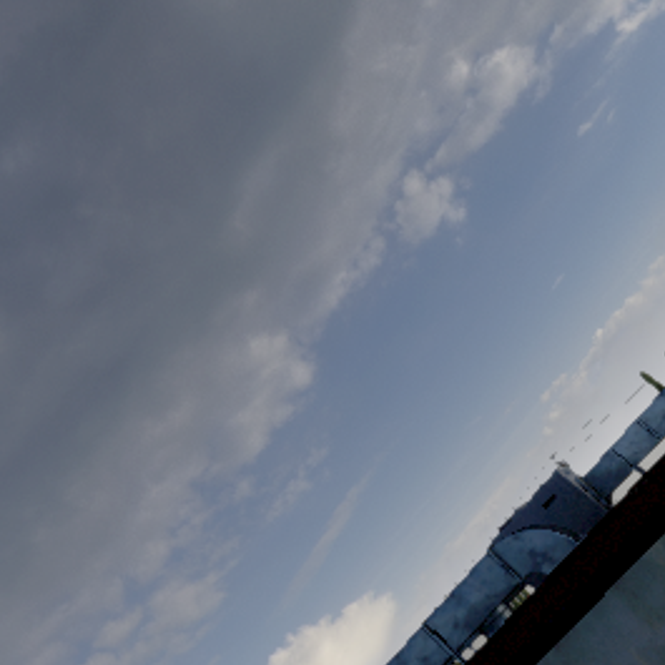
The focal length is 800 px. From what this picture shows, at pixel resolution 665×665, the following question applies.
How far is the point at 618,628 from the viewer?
13.3ft

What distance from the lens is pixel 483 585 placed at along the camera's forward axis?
24.1 ft

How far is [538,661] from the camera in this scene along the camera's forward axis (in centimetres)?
414

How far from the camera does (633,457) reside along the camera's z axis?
1054cm

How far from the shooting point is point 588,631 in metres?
4.12

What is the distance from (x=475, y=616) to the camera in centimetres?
735

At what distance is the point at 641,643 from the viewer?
402 cm

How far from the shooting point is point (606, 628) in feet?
13.4
